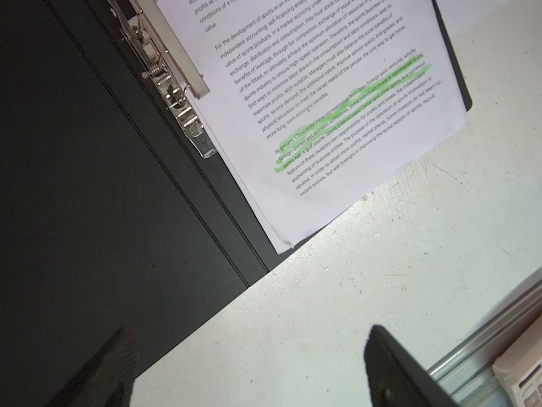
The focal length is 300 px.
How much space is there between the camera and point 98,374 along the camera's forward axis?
0.237 ft

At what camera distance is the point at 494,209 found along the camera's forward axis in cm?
32.8

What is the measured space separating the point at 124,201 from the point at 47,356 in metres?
0.12

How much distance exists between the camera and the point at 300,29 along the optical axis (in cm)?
22.0

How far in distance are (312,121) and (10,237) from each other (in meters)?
0.23

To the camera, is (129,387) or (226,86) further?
(226,86)

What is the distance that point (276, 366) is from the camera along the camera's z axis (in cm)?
28.7

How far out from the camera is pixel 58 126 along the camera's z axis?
0.18 metres

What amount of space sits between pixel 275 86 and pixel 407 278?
217 mm

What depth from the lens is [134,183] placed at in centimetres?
20.8

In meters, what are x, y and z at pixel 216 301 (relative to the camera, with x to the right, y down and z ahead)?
(-0.046, 0.074, 0.250)

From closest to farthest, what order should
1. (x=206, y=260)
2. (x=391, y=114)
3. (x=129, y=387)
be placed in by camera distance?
(x=129, y=387) → (x=206, y=260) → (x=391, y=114)

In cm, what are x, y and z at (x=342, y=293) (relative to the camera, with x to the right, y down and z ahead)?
(6.4, 7.6, 29.2)

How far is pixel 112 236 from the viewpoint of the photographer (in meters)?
0.21

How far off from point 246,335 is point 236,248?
7.6cm

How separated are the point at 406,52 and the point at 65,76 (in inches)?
10.22

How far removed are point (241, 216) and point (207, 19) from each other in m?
0.14

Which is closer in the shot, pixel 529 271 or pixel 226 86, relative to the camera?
pixel 226 86

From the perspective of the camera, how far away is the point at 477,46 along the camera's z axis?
0.905ft

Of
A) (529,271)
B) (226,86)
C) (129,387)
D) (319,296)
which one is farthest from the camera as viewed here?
(529,271)

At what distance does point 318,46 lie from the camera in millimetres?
227

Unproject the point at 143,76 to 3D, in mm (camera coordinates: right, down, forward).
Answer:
(-87, -81, 191)

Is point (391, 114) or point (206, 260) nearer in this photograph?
point (206, 260)
